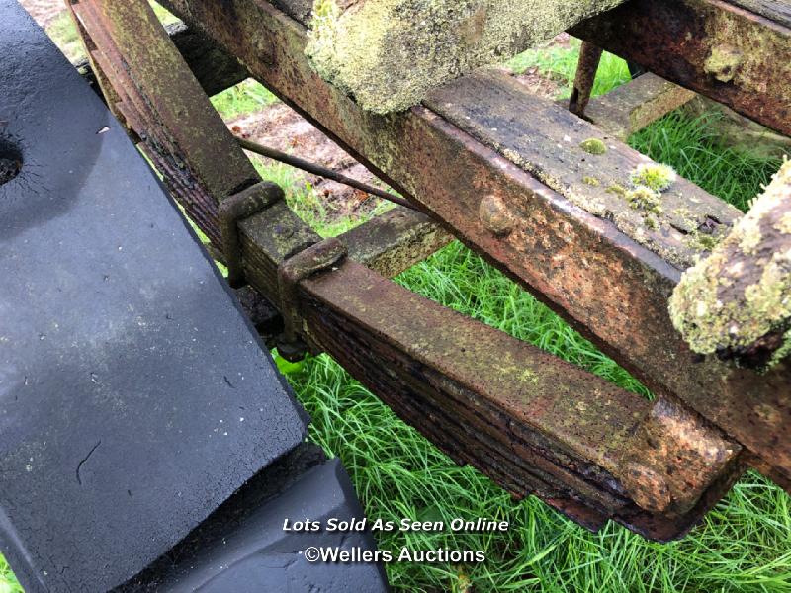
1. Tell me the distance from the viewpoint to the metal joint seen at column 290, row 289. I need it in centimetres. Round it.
Roughly 112 cm
